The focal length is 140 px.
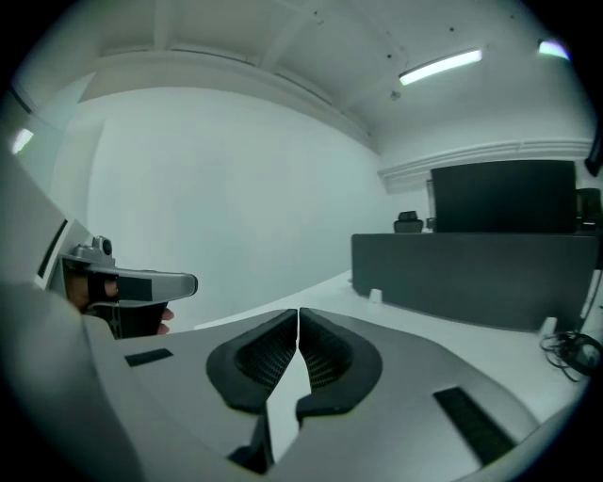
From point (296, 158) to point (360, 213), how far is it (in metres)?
1.299

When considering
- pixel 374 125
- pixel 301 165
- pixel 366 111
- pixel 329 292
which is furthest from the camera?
pixel 374 125

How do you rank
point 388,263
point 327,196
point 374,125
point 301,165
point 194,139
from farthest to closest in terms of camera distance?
point 374,125 > point 327,196 > point 301,165 > point 194,139 > point 388,263

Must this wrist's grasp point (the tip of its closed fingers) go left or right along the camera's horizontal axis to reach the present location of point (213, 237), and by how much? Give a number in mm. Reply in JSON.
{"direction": "left", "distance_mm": 663}

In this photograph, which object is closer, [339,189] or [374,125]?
[339,189]

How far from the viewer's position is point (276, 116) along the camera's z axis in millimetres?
1300

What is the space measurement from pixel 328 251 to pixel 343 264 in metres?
0.351

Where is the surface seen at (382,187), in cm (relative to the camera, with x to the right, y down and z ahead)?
(174.4, -106.7, 269.9)

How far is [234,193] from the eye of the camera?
3.568ft

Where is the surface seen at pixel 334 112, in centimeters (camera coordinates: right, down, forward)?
(63.6, -236.6, 212.9)

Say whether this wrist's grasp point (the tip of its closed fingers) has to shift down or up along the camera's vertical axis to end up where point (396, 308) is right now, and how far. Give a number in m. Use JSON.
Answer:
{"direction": "down", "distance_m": 0.187}

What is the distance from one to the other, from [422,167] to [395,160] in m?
0.633

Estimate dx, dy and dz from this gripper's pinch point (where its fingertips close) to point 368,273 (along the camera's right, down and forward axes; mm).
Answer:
(256, 77, 372)

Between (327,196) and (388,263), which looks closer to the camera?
(388,263)

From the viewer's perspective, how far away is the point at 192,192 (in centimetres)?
90.1

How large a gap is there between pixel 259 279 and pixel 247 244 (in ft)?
1.078

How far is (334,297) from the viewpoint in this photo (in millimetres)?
547

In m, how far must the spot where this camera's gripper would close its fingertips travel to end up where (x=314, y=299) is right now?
0.495

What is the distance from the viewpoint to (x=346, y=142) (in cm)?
202.6

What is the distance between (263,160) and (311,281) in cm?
134.7

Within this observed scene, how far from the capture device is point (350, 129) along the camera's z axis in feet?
7.465

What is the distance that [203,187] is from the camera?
94.8 cm

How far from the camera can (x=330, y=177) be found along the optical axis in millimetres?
1750

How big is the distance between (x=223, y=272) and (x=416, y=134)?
3.890 meters

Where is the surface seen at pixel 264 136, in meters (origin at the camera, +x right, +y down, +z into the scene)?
(-0.361, -1.022, 1.226)

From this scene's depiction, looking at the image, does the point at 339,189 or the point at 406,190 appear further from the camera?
the point at 406,190

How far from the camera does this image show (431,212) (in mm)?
2250
